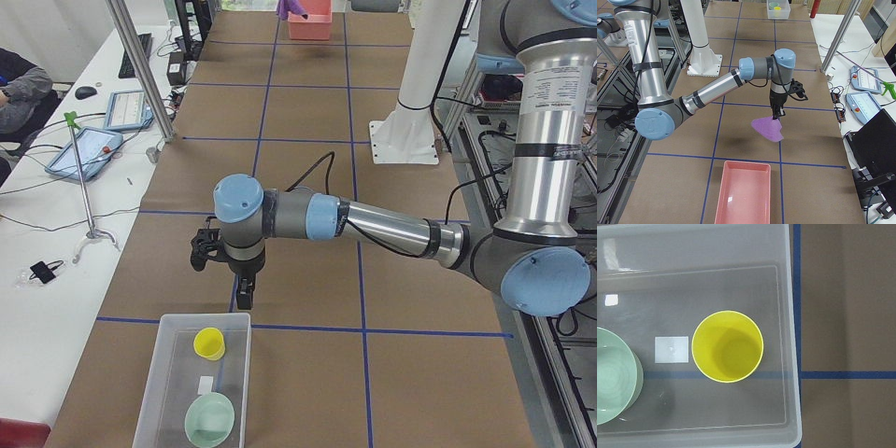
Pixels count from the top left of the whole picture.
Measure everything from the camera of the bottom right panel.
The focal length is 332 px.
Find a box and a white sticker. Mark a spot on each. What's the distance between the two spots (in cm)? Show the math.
Box: at (791, 318), depth: about 33.5 cm
White sticker: at (671, 350), depth: about 43.7 cm
Offset in the image plane: about 15.4 cm
Depth offset = 43.7 - 33.5 = 10.2 cm
Distance = sqrt(offset in the image plane^2 + depth offset^2) = sqrt(15.4^2 + 10.2^2) = 18.5 cm
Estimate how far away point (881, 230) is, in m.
0.429
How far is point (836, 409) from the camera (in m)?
0.423
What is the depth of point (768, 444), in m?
0.333
